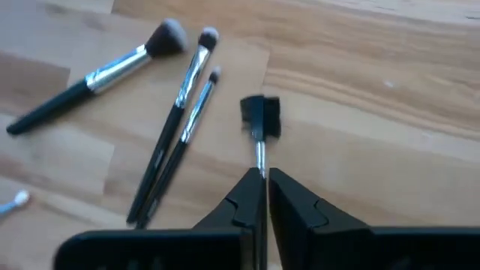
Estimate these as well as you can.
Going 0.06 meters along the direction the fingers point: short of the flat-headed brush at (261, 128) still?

No

